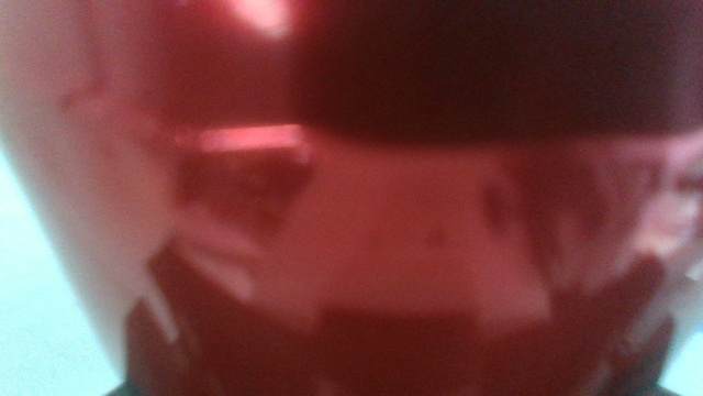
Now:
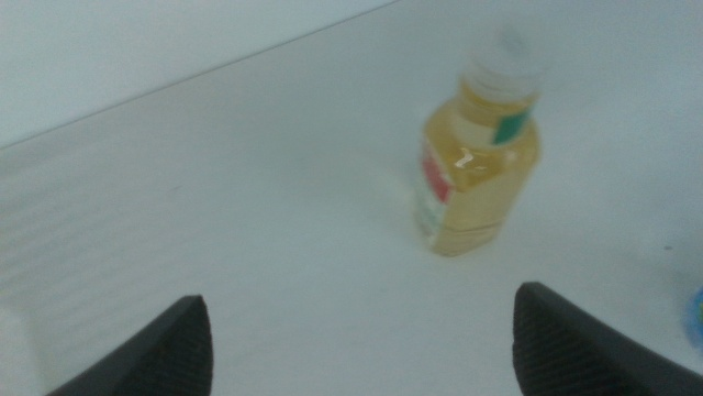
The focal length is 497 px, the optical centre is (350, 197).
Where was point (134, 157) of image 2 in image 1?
out of view
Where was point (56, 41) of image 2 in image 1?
out of view
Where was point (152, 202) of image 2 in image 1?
out of view
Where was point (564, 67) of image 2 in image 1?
out of view
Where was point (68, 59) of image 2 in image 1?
out of view
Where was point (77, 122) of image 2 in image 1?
out of view
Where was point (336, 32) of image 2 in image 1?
out of view
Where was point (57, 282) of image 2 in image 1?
out of view
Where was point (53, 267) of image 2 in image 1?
out of view
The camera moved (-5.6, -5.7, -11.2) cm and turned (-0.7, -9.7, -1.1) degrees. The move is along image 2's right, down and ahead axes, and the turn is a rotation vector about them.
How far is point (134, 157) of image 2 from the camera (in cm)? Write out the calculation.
In image 1: out of view, so can't triangulate
Estimated depth ~ 45.6 cm
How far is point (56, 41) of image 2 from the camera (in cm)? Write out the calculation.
In image 1: out of view, so can't triangulate
Estimated depth ~ 40.8 cm
